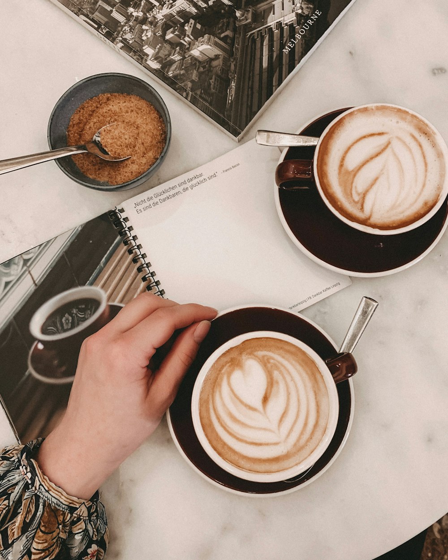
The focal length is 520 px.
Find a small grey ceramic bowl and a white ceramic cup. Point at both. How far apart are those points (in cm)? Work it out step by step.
Small grey ceramic bowl: at (92, 92), depth ≈ 46.7 cm
White ceramic cup: at (307, 458), depth ≈ 39.5 cm
Difference in the image plane ≈ 35.3 cm
Depth difference = 46.7 - 39.5 = 7.2 cm
Straight-line distance = √(difference in the image plane² + depth difference²) = √(35.3² + 7.2²) = 36.0 cm
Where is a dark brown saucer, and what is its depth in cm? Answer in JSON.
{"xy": [214, 342], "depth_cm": 45.3}
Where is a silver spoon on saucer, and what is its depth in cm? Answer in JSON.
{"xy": [283, 139], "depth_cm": 44.2}
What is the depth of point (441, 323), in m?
0.48
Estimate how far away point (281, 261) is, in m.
0.49
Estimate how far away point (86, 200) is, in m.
0.50
